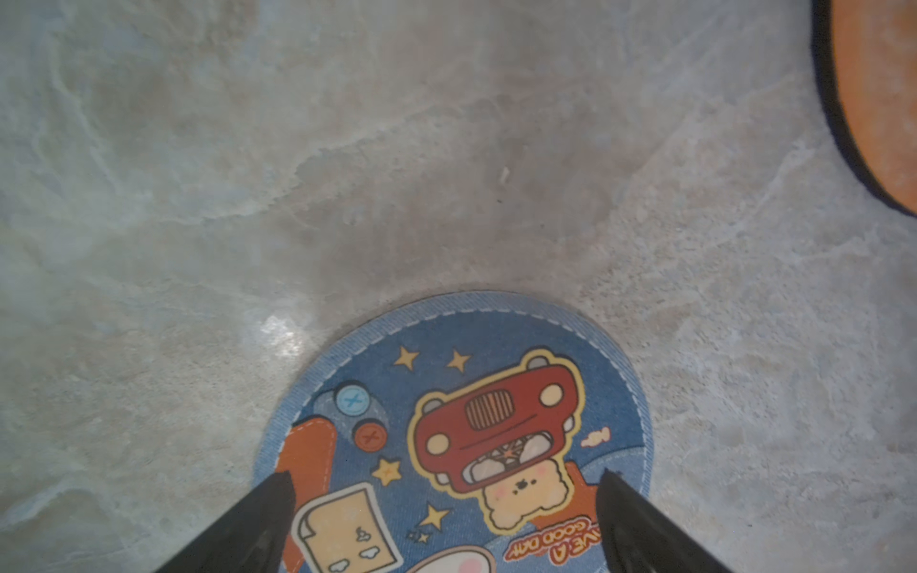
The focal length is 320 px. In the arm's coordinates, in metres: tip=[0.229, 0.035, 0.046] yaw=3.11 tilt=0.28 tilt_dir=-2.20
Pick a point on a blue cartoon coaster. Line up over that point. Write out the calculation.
Blue cartoon coaster: at (461, 436)
Where the gripper would land: (435, 401)
Offset right in the image ≈ 0.011 m
Offset up in the image ≈ -0.017 m
Image right, in the arm's axes = (cos(yaw), sin(yaw)) = (cos(3.11), sin(3.11)) = (-1.000, 0.032)
Image up, in the arm's axes = (-sin(yaw), cos(yaw)) = (-0.032, -1.000)
Move = offset right × image right + offset up × image up = 0.011 × (-1.000, 0.032) + (-0.017) × (-0.032, -1.000) = (-0.010, 0.017) m
New position = tip + move = (0.229, 0.035) + (-0.010, 0.017) = (0.219, 0.052) m
Length of the move = √((-0.010)² + 0.017²) = 0.01972 m
Lined up before moving (within 0.02 m)? 0.01972 < 0.02, so yes
